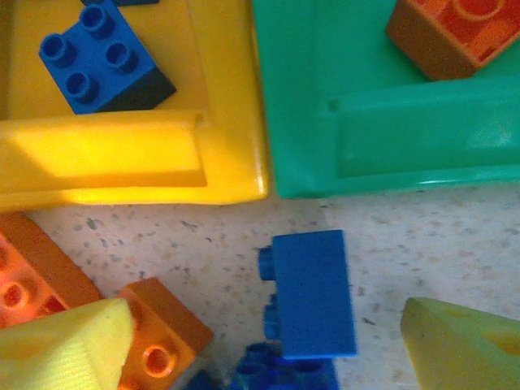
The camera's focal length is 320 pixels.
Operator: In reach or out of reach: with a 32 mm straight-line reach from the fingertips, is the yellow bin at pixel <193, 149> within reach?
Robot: no
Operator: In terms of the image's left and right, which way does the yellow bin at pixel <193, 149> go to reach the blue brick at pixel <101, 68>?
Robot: left
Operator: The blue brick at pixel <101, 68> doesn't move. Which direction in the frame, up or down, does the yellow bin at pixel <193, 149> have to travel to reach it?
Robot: up
